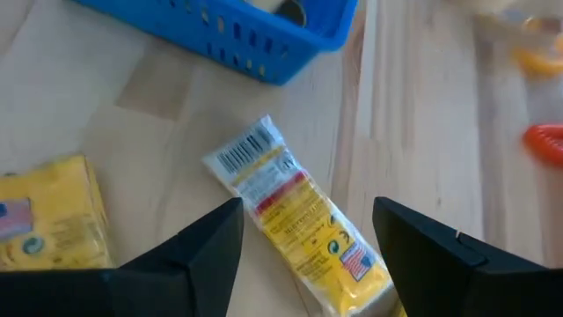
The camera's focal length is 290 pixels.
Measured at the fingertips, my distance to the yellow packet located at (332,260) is 30 mm.
